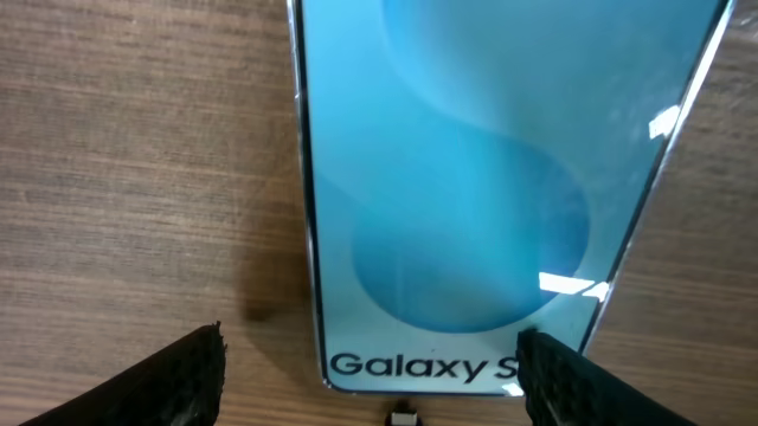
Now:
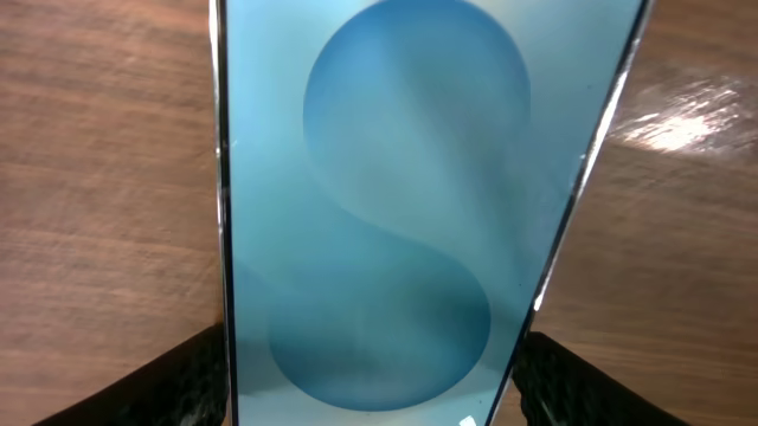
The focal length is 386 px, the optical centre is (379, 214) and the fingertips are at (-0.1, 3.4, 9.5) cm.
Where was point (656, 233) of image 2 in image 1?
[746, 147]
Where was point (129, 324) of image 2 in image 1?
[183, 252]
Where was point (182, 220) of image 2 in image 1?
[231, 142]
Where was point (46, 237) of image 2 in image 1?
[101, 162]
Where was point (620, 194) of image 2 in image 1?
[707, 102]
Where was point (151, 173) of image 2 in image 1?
[197, 90]
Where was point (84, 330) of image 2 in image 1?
[142, 257]
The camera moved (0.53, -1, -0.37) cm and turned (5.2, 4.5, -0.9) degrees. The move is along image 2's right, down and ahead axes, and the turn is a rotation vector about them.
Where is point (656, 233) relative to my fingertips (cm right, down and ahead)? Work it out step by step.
Match in image 1: (746, 147)
Lens distortion: small
With the camera's turn undone = (746, 147) rotated by (-5.2, -4.5, 0.9) degrees = (690, 191)
Disparity in y = 191 − 233 = -42 px
Pixels from centre = 191 − 214 = -23 px
Depth = (focal length × move down − pixels from centre × move ahead) ÷ disparity = (386 × (-1) − (-23) × (-0.37)) ÷ (-42) = (-386 − 8.51) ÷ (-42) = -394.51 ÷ (-42) = 9.4 cm
Right of the camera = (x − centre x) × depth ÷ focal length = (656 − 379) × 9.4 ÷ 386 = 6.7 cm
Down from the camera = (y − centre y) × depth ÷ focal length = (233 − 214) × 9.4 ÷ 386 = 0.5 cm
From the fingertips = (right, down, depth) − fingertips = (6.7, 0.5, 9.4) − (-0.1, 3.4, 9.5) = (6.8, -2.9, -0.1) cm
Would the fingertips close on that exact spot? no
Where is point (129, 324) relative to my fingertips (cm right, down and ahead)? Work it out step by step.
Match in image 1: (183, 252)
Lens distortion: small
With the camera's turn undone = (183, 252) rotated by (-5.2, -4.5, 0.9) degrees = (139, 287)
Disparity in y = 287 − 324 = -37 px
Pixels from centre = 287 − 214 = 73 px
Depth = (focal length × move down − pixels from centre × move ahead) ÷ disparity = (386 × (-1) − 73 × (-0.37)) ÷ (-37) = (-386 − (-27.01)) ÷ (-37) = -358.99 ÷ (-37) = 9.7 cm
Right of the camera = (x − centre x) × depth ÷ focal length = (129 − 379) × 9.7 ÷ 386 = -6.3 cm
Down from the camera = (y − centre y) × depth ÷ focal length = (324 − 214) × 9.7 ÷ 386 = 2.8 cm
From the fingertips = (right, down, depth) − fingertips = (-6.3, 2.8, 9.7) − (-0.1, 3.4, 9.5) = (-6.2, -0.6, 0.2) cm
Would the fingertips close on that exact spot? no
